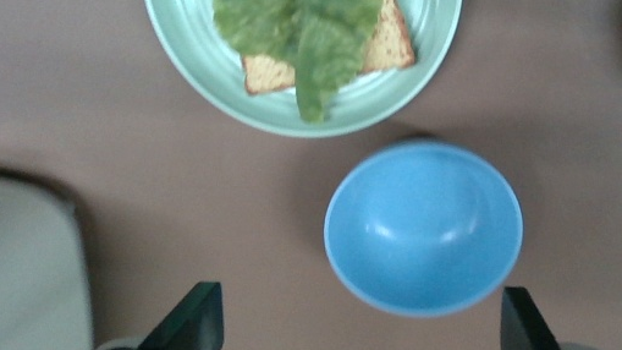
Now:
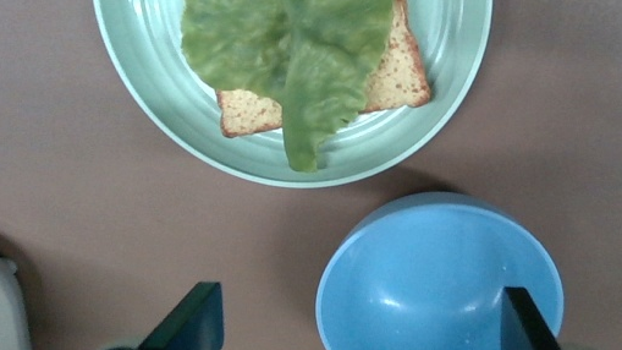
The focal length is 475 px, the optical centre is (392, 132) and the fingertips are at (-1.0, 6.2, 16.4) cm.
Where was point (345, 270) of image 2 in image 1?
[346, 205]
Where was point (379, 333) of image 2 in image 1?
[376, 257]
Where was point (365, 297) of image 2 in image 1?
[364, 228]
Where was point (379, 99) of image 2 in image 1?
[373, 62]
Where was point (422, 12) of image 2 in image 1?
out of view
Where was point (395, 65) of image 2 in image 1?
[385, 35]
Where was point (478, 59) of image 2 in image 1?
[452, 29]
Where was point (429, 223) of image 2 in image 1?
[416, 165]
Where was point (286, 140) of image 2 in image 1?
[298, 97]
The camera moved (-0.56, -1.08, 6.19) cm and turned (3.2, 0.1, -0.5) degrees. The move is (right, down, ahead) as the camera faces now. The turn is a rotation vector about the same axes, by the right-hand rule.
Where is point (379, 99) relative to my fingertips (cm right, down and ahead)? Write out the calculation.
Match in image 1: (373, 62)
Lens distortion: small
With the camera's turn undone = (373, 62) rotated by (-3.2, -0.1, 0.5) degrees = (373, 89)
Parallax in y = 89 − 99 = -10 px
Pixels from centre = 89 − 132 = -43 px
Depth = (focal length × move down − pixels from centre × move ahead) / parallax = (475 × (-1.08) − (-43) × 6.19) / (-10) = (-513 − (-266.17)) / (-10) = -246.83 / (-10) = 24.7 cm
Right of the camera = (x − centre x) × depth / focal length = (379 − 392) × 24.7 / 475 = -0.7 cm
Down from the camera = (y − centre y) × depth / focal length = (99 − 132) × 24.7 / 475 = -1.7 cm
From the fingertips = (right, down, depth) − fingertips = (-0.7, -1.7, 24.7) − (-1.0, 6.2, 16.4) = (0.3, -7.9, 8.3) cm
Would closing now pinch that exact spot? no
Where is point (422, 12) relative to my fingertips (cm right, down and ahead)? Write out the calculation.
Match in image 1: out of view, so can't triangulate
Depth ≈ 25.6 cm
Right of the camera = (x − centre x) × depth / focal length = (422 − 392) × 25.6 / 475 = 1.6 cm
Down from the camera = (y − centre y) × depth / focal length = (12 − 132) × 25.6 / 475 = -6.5 cm
From the fingertips = (right, down, depth) − fingertips = (1.6, -6.5, 25.6) − (-1.0, 6.2, 16.4) = (2.6, -12.7, 9.2) cm
Would closing now pinch that exact spot? no
